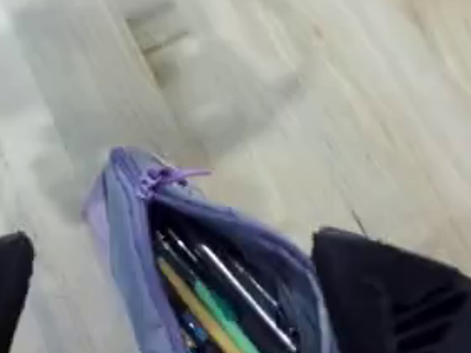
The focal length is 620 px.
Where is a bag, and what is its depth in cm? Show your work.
Position in the image: (148, 210)
Edge pixels: (137, 338), (276, 232)
Size in the image = √((276 − 137)² + (338 − 232)²) = 175 px
Real size ≈ 10.3 cm
Distance from the camera = focal length × real size / size in the image = 620 × 10.3 / 175 = 36.5 cm
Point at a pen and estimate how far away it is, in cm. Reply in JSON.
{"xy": [185, 295], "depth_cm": 41.4}
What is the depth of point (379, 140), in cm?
49.4
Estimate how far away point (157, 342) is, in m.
0.360
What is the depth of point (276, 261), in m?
0.372
